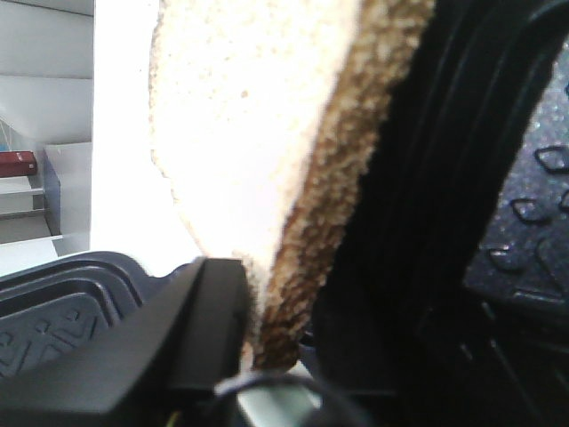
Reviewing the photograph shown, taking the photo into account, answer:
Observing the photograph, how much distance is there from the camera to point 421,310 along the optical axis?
0.12 m

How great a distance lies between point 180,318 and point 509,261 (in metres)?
0.07

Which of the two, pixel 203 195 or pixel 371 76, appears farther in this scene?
pixel 203 195

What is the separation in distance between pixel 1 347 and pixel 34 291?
2.6cm

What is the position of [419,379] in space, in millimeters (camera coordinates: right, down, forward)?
(22, 31, 73)

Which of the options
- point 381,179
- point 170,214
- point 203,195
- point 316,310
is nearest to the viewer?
point 316,310

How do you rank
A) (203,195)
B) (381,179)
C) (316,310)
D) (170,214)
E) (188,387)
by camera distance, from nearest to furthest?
(188,387), (316,310), (381,179), (203,195), (170,214)

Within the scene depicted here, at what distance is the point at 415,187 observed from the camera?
0.357ft

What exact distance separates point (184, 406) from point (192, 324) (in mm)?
18

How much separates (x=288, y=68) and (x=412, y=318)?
0.239 ft

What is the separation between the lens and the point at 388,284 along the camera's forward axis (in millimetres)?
121

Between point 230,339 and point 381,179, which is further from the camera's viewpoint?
point 381,179

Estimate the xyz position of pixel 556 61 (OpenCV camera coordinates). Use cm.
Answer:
(5.1, -2.5, 8.3)

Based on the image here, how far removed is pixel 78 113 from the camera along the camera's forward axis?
0.88 m

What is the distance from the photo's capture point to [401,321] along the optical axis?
90 millimetres

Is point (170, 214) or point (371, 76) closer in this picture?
point (371, 76)

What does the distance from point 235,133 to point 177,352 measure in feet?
0.24

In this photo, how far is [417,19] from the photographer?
7.6 centimetres

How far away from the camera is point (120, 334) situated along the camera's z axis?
0.250ft

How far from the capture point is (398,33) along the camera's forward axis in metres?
0.08

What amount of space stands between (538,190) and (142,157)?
0.37 meters

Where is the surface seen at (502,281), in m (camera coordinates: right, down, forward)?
(0.047, 0.019, 0.096)

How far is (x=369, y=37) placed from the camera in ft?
0.25
